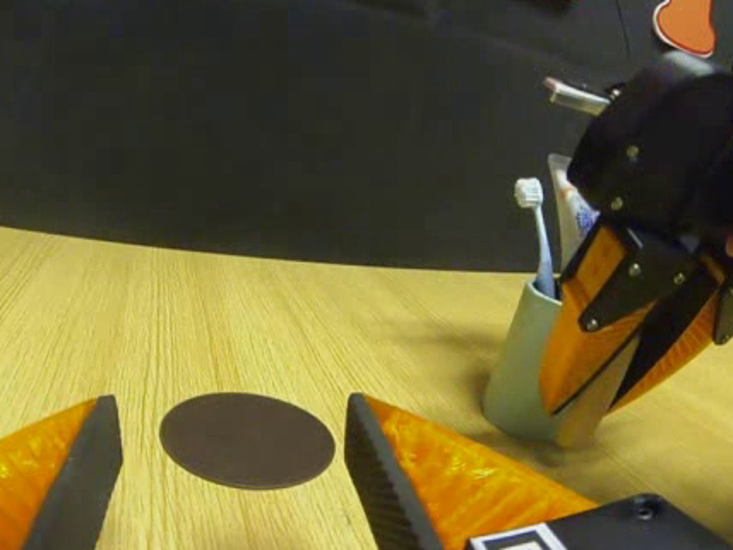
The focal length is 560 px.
In this image, the depth of the round dark coaster at (245, 437) is roughly 308 mm.
A straight line from the surface at (161, 187) to the round dark coaster at (245, 437) would be 369 mm long.
Along the camera's viewing axis, the cup at (518, 372) is 358 mm out.
In this photo, of the surface at (161, 187) and the surface at (581, 292), the one closer to the camera is the surface at (581, 292).
Of the surface at (136, 199) and the surface at (613, 297), nearest the camera position is the surface at (613, 297).
Of the surface at (327, 295) and the surface at (466, 357), the one with the larger depth is the surface at (327, 295).
The camera's distance to the surface at (552, 537) comes out to 84 mm.
Taking depth into account, the cup at (518, 372) and the surface at (613, 297) are 141 mm apart.
